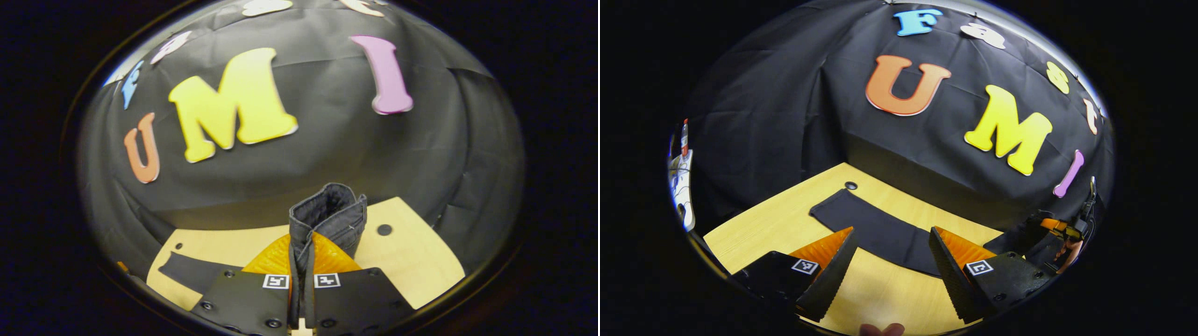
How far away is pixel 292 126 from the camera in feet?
1.327

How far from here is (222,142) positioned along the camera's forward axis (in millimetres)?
413

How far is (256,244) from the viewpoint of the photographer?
1.462 feet

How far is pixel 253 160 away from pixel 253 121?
13.2cm

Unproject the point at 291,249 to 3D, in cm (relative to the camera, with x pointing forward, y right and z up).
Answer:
(10.9, -0.7, -7.2)

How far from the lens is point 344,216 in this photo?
153 millimetres

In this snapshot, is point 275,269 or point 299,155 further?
point 299,155

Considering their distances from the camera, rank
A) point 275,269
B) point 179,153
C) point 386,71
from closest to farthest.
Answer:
1. point 275,269
2. point 386,71
3. point 179,153

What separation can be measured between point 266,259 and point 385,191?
1.707 feet

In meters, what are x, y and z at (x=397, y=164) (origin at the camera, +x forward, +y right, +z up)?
(0.441, 0.338, 0.027)

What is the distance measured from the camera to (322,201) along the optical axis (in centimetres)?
18.0

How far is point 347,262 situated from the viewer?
81 millimetres

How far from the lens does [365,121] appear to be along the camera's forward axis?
394mm

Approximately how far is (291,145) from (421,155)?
1.545 feet

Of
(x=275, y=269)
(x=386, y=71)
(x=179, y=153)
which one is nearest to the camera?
(x=275, y=269)

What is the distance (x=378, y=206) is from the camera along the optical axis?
0.473 metres

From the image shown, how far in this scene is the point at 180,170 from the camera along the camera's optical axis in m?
0.434

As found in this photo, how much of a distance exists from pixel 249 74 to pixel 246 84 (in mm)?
42

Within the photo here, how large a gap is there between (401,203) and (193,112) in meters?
0.804

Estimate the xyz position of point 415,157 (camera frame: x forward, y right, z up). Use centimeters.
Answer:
(42.3, 41.7, 5.9)

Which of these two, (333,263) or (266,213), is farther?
(266,213)

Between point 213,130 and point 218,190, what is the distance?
233 millimetres

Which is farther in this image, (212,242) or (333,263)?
(212,242)
